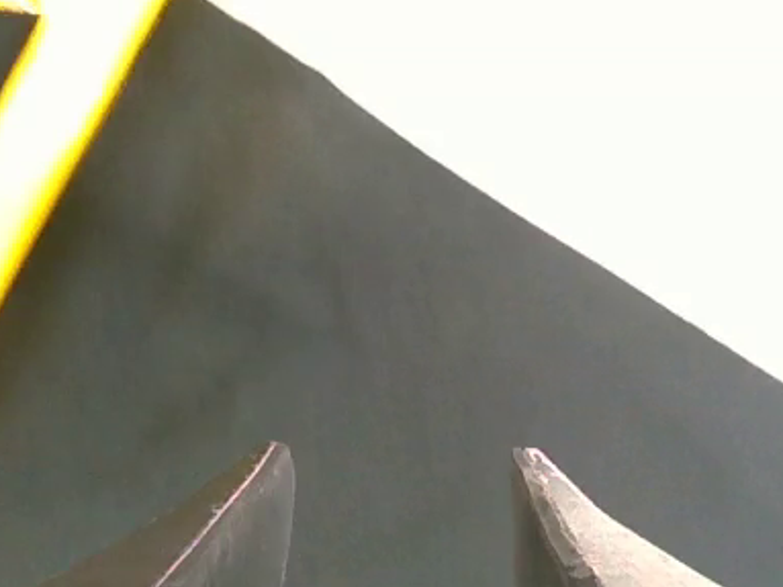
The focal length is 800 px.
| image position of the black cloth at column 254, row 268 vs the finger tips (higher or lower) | Higher. |
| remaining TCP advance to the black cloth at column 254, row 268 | 7.6 cm. |
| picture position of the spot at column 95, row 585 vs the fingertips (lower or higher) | Lower. |
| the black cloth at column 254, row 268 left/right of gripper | Left. |
